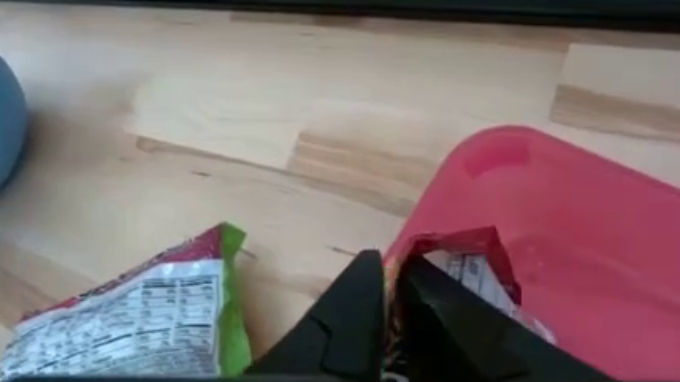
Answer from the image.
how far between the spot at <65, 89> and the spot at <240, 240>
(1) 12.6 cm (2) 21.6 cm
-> (2) 21.6 cm
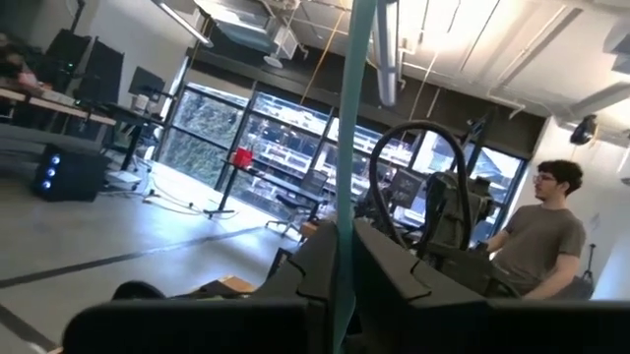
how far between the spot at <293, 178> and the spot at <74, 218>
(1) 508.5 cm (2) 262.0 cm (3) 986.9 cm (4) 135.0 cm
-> (2) 262.0 cm
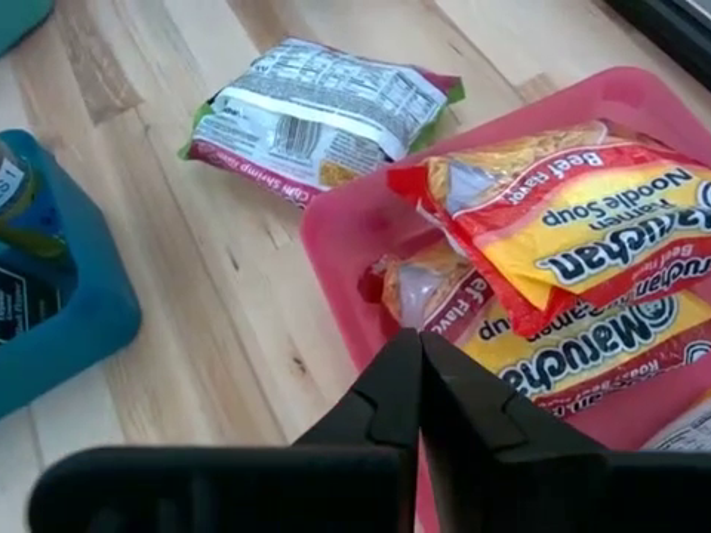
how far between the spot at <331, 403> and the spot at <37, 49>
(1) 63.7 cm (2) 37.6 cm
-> (2) 37.6 cm
